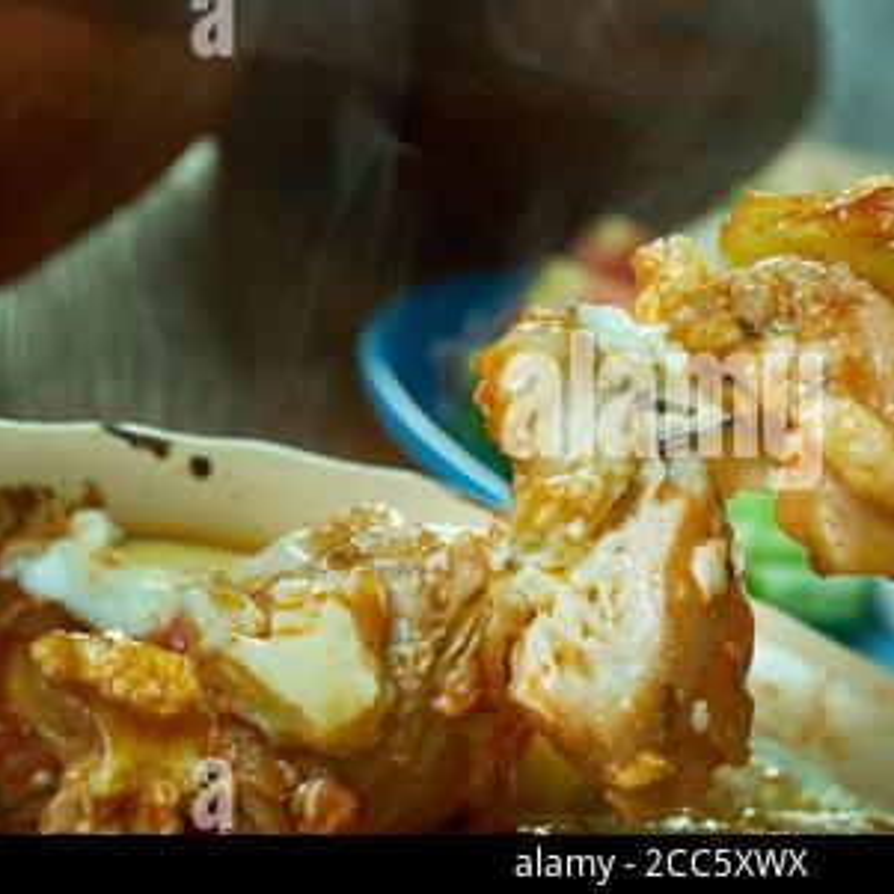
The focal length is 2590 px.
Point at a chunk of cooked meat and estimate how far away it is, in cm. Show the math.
Position in the image: (622, 595)
Opposite edges: (533, 316), (681, 803)
Size in the image = √((681 - 533)² + (803 - 316)²) = 509 px
Real size ≈ 5.8 cm
Depth = focal length · real size / size in the image = 2590 · 5.8 / 509 = 29.5 cm
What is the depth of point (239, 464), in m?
0.385
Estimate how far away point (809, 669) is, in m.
0.385
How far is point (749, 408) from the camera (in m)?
0.302
